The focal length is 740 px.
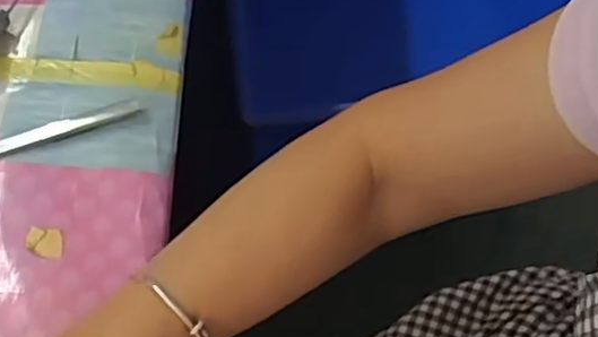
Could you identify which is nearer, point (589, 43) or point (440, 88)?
point (589, 43)

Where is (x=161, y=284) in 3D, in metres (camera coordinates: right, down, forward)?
(-0.064, 0.054, 0.344)

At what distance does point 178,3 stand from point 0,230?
0.198m

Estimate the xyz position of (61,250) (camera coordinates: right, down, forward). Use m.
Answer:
(-0.131, 0.045, 0.406)

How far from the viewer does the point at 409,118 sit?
0.381 metres

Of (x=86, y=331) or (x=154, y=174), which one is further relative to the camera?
(x=154, y=174)

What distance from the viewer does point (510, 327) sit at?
1.713 feet

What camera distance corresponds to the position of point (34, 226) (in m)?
0.412

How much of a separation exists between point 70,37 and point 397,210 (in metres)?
0.245

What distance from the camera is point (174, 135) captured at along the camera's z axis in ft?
1.503

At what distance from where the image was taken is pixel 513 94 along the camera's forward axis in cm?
35.1

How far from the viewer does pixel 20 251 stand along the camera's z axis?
1.327ft

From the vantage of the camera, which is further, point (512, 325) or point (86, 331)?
point (512, 325)

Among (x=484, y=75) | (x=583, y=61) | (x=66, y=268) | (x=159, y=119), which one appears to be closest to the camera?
(x=583, y=61)

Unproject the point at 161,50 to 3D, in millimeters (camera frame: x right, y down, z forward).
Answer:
(-92, -78, 485)

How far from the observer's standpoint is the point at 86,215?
0.420m

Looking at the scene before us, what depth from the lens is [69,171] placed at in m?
0.435

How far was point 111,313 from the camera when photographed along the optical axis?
33.5 centimetres

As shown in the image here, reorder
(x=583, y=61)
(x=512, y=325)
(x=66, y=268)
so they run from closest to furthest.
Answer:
(x=583, y=61) → (x=66, y=268) → (x=512, y=325)

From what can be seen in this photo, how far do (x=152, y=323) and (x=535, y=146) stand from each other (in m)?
0.195

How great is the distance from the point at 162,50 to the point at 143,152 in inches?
3.11

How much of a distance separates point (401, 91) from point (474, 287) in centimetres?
22.3

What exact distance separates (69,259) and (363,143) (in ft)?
0.568
